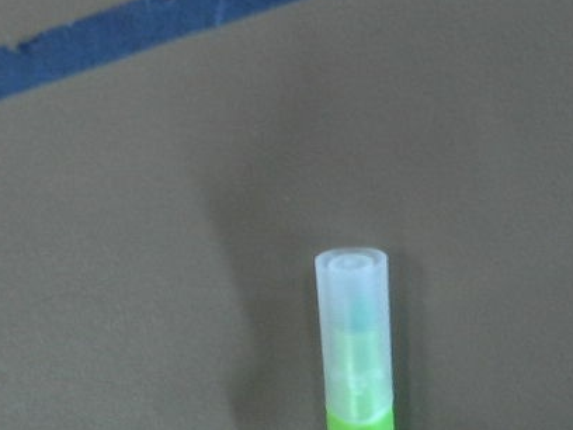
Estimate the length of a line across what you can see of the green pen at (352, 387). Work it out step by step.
Actual span ≈ 1.5 cm
Endpoints: (325, 389), (393, 385)
Span in the image = √((393 - 325)² + (389 - 385)²) = 68 px
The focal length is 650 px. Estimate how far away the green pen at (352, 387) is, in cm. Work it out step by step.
Distance from the camera = focal length · actual span / span in the image = 650 · 1.5 / 68 = 14.3 cm
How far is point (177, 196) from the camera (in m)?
0.146
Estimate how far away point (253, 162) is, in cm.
14.5
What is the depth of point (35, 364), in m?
0.155
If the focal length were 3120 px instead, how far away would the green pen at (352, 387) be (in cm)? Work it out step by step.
Distance from the camera = focal length · actual span / span in the image = 3120 · 1.5 / 68 = 68.8 cm
